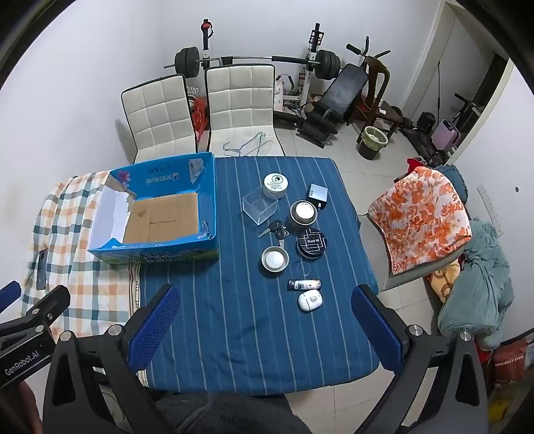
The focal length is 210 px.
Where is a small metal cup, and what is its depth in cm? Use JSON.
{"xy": [274, 259], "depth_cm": 46.6}
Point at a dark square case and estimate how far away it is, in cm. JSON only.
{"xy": [317, 195], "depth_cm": 54.9}
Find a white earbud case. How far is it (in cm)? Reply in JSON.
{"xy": [310, 300], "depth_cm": 42.4}
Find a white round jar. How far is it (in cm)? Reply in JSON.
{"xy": [275, 185], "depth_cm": 54.2}
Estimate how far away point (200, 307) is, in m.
0.419
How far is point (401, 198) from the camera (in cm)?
71.0
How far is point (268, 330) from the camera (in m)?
0.406
